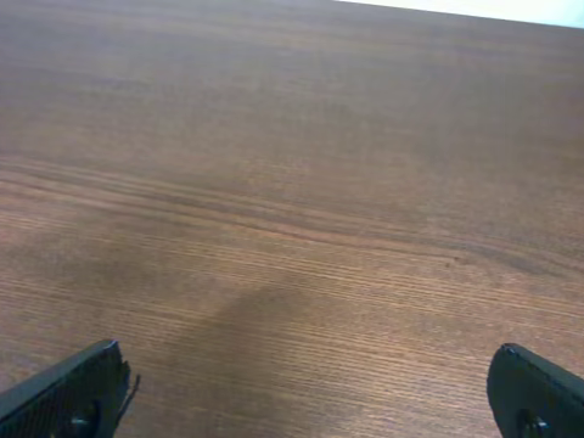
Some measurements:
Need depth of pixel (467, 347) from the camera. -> Around 222 mm.
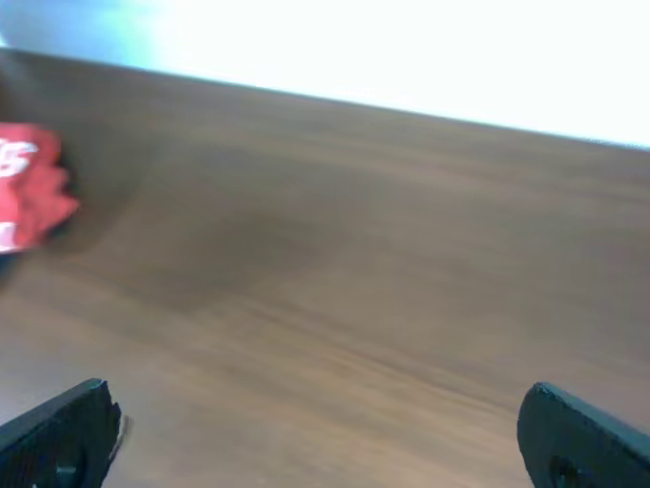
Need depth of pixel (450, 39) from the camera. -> Around 583 mm.
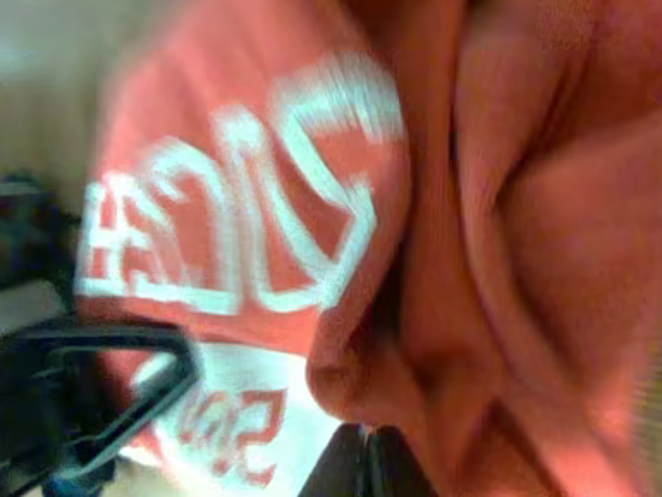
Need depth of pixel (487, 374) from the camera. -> Around 128 mm.
